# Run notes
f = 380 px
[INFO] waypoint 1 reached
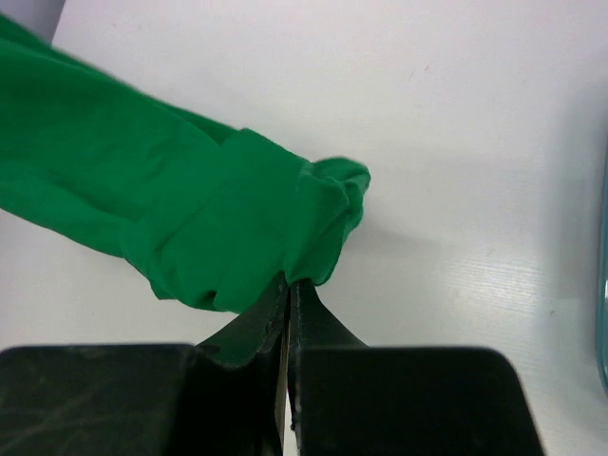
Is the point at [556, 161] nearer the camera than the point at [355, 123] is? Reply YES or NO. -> YES.
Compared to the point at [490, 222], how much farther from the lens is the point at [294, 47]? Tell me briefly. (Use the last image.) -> 109 mm more distance.
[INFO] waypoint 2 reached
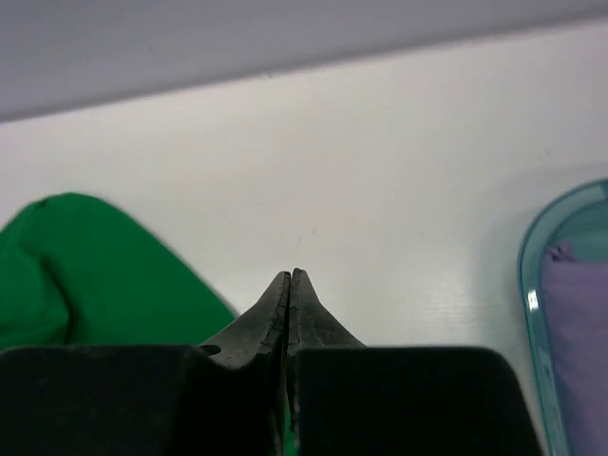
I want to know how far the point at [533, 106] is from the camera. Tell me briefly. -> Somewhere near 366 mm.
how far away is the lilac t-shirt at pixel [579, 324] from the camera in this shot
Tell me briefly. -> Estimated at 278 mm.
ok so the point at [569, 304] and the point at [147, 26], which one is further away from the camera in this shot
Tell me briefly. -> The farther one is the point at [147, 26].
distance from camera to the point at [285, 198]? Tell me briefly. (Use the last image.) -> About 405 mm.
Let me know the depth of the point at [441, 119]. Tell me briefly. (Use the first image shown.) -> It's roughly 440 mm from the lens.
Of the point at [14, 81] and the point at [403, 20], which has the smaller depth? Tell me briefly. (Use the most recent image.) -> The point at [403, 20] is nearer.
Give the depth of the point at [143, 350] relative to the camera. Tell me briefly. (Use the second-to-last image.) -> About 34 mm.
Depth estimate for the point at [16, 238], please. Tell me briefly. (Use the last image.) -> It's roughly 468 mm from the lens.
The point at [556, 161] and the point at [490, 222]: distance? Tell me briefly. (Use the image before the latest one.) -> approx 95 mm
